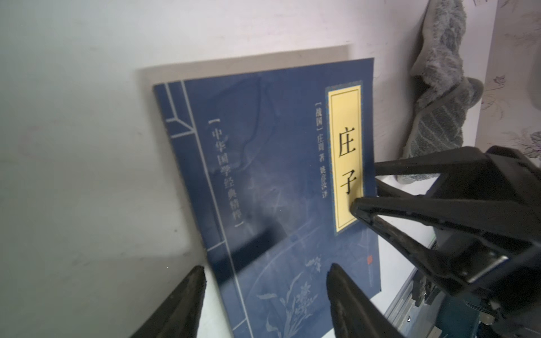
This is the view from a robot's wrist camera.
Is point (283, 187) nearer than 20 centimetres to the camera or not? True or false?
True.
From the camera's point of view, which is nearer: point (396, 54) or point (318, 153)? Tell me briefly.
Point (318, 153) is closer.
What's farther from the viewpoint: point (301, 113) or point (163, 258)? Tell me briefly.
Point (301, 113) is more distant.
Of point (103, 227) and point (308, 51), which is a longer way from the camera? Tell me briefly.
My answer is point (308, 51).
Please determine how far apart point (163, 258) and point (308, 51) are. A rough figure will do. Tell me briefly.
About 12 centimetres apart.
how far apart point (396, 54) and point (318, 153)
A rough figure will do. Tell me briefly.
It's about 13 centimetres.
